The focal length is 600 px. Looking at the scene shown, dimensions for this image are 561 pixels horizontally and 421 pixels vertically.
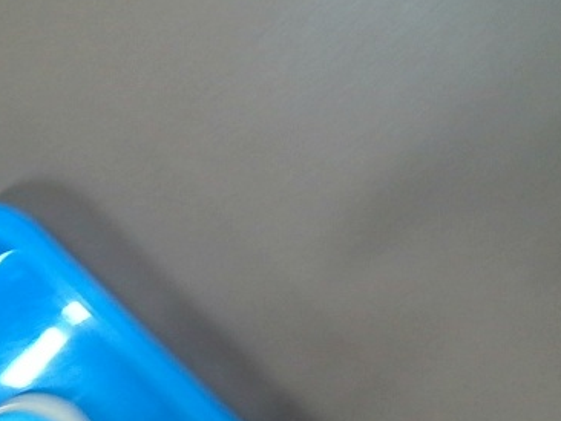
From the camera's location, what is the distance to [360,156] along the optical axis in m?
0.280

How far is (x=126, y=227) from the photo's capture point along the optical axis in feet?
0.941

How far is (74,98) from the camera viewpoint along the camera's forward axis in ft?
0.937

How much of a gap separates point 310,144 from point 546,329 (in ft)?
0.463

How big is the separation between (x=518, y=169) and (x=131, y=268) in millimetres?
188

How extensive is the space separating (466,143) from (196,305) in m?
0.148

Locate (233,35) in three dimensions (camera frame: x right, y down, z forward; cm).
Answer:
(-2.2, -8.0, 28.0)

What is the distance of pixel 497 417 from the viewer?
0.282 meters

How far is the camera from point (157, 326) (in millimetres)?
289

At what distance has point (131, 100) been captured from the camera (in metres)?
0.284

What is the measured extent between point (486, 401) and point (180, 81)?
21.2 cm

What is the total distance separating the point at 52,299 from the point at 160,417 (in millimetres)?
80

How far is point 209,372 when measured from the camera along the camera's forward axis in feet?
0.947

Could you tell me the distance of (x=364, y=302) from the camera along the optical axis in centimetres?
28.3

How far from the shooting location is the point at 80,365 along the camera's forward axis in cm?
28.8

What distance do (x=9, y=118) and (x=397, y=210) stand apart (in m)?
0.192

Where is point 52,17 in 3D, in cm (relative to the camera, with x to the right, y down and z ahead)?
(-10.8, -9.2, 28.4)

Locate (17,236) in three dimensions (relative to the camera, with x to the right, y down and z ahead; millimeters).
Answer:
(-117, 12, 257)
